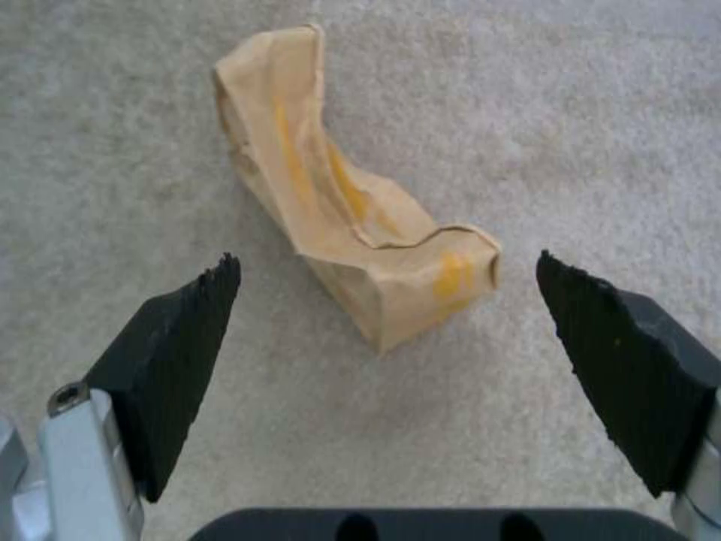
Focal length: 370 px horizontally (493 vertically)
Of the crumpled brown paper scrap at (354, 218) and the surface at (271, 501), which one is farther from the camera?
the crumpled brown paper scrap at (354, 218)
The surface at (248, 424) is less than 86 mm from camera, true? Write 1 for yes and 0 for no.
0
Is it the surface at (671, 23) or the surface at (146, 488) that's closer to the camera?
the surface at (146, 488)
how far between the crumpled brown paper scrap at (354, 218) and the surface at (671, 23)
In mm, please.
444 mm
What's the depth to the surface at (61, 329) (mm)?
201 mm
